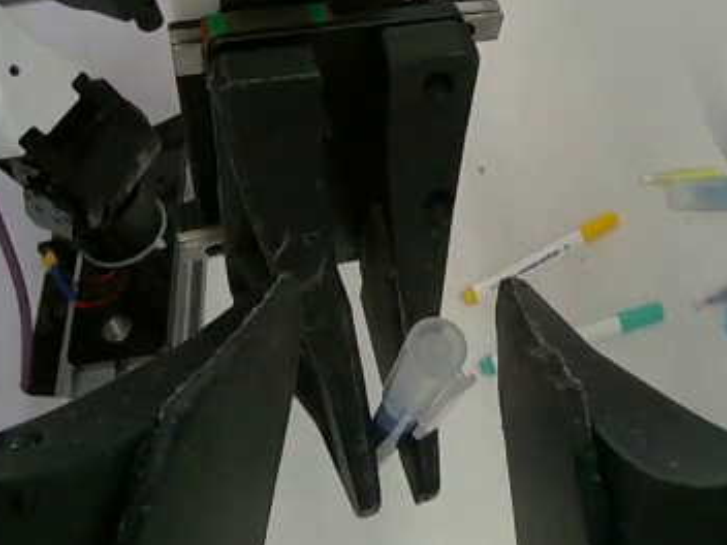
Checking the surface at (502, 44) against the surface at (294, 21), the one with less depth is the surface at (294, 21).
Checking the surface at (40, 444) against the surface at (443, 190), the one with less depth is the surface at (40, 444).
Checking the surface at (114, 399) against the surface at (399, 277), the one with less depth is the surface at (114, 399).
The distance from the surface at (550, 54) to the surface at (40, 444) is 63 centimetres.
The distance between the camera and the surface at (550, 54) comes out to 65 centimetres.
The estimated distance from the surface at (294, 21) to the surface at (114, 399) is 11 centimetres.
The distance from the surface at (502, 44) to the surface at (399, 277) is 51 centimetres.
